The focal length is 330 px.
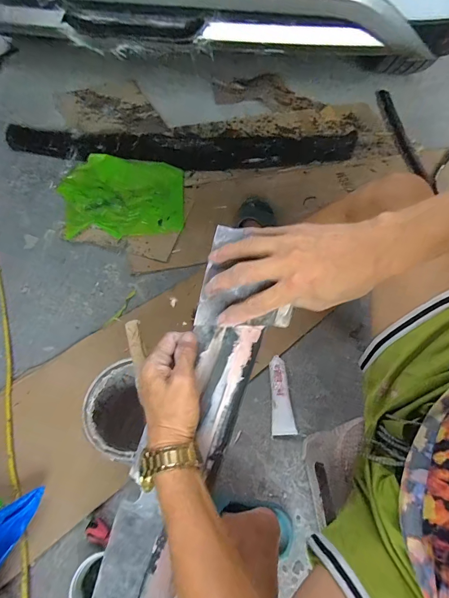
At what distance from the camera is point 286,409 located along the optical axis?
72.1 centimetres

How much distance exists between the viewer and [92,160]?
1043 millimetres

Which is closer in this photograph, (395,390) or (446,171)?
(395,390)

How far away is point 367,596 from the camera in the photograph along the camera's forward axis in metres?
0.33

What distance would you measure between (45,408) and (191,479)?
54.4 centimetres

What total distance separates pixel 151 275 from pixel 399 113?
3.956ft

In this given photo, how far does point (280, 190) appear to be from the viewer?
1.05m

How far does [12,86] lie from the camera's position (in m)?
1.42

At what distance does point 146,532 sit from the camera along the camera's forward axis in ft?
1.27

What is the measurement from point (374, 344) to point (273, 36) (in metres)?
0.66

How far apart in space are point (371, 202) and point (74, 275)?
0.75 m

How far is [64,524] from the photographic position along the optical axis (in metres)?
0.62

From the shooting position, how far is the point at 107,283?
2.942 ft

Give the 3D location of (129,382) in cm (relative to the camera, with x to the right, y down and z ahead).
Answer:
(-18.7, 16.4, 65.5)

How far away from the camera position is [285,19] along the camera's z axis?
675 mm

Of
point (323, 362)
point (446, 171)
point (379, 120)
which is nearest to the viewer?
point (323, 362)

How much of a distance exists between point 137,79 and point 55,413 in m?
1.35

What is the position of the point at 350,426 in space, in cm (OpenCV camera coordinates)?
(21.1, 21.4, 56.1)

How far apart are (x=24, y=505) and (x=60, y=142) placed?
106.9cm

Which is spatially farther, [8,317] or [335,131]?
[335,131]

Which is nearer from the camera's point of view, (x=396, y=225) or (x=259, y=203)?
(x=396, y=225)

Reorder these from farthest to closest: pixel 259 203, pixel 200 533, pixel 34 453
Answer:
pixel 259 203
pixel 34 453
pixel 200 533

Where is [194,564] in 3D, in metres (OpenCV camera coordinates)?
(-0.022, 0.194, 0.244)
